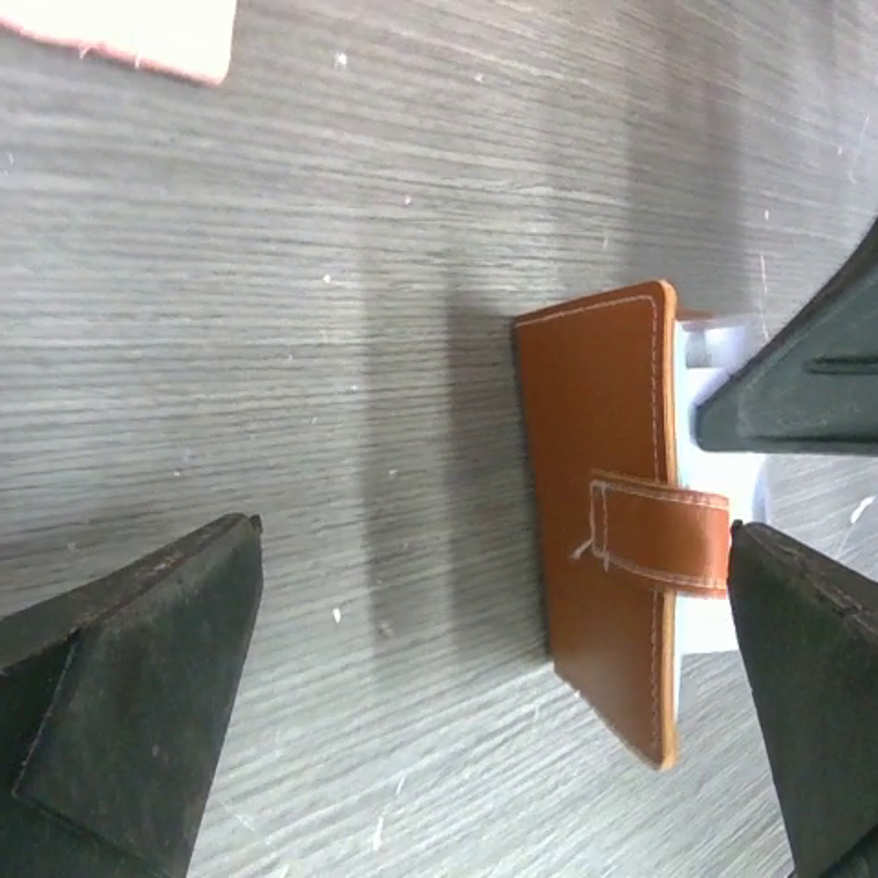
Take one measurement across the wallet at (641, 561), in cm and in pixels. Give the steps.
Actual size ≈ 10.9 cm
Edges: (610, 293), (666, 767)
Size in pixels = sqrt((666 - 610)^2 + (767 - 293)^2) = 477 px
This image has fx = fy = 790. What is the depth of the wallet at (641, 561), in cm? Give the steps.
Distance from the camera = focal length * actual size / size in pixels = 790 * 10.9 / 477 = 18.1 cm
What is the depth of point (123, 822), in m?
0.096
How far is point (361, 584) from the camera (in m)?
0.190
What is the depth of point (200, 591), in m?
0.120
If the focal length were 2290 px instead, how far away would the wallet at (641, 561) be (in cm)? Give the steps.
Distance from the camera = focal length * actual size / size in pixels = 2290 * 10.9 / 477 = 52.3 cm
